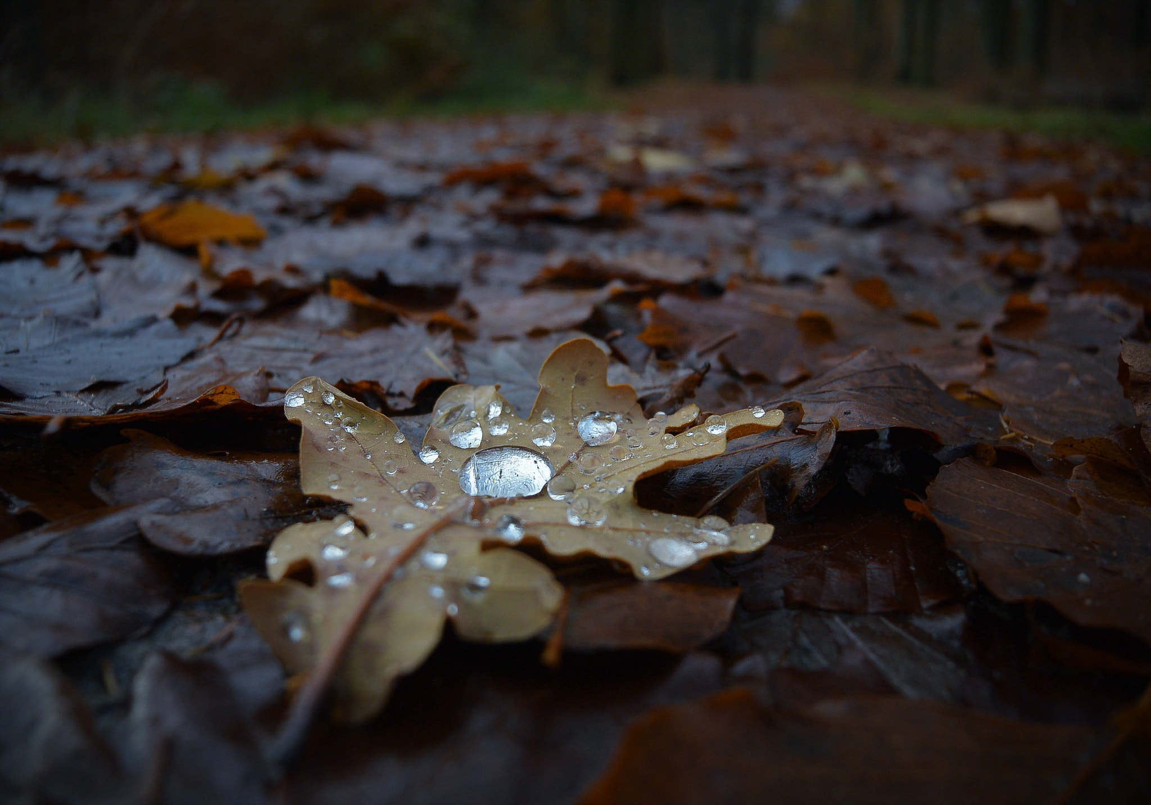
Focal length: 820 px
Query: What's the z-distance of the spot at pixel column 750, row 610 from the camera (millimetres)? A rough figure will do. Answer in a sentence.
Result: It's roughly 108 millimetres from the lens.
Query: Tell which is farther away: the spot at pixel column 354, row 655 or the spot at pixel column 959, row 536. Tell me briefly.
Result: The spot at pixel column 959, row 536, I'd say.
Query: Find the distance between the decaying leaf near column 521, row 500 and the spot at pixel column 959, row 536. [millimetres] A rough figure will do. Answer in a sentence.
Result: I'd say 59 millimetres.
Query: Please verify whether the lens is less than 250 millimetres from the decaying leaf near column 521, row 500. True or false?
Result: True
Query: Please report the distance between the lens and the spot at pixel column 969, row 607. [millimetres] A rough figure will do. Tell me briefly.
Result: Maybe 108 millimetres.
